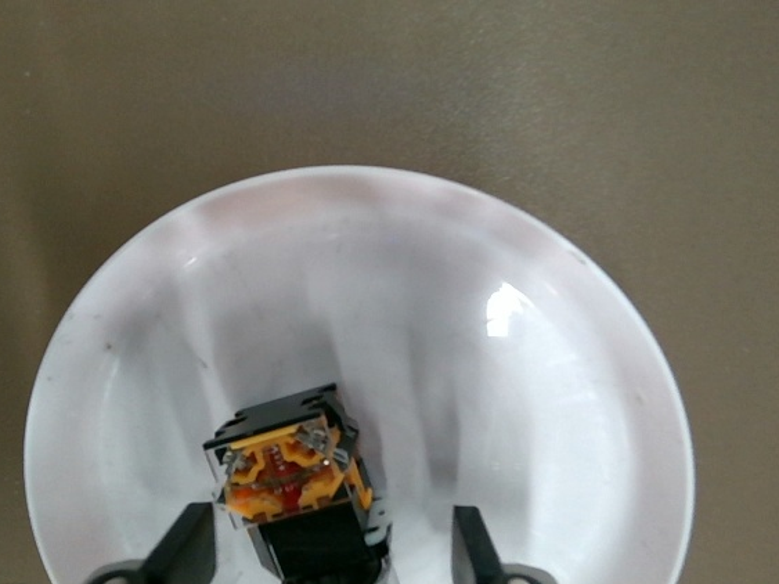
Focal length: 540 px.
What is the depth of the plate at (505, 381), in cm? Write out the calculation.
Real span ~ 17.5 cm
Edges: (51, 341), (692, 487)
Apparent span = sqrt((692 - 51)**2 + (487 - 341)**2) = 657 px
Depth = focal length * real span / apparent span = 540 * 17.5 / 657 = 14.4 cm
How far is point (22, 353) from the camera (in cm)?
16.3
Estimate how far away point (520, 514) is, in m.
0.162
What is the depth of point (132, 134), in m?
0.146
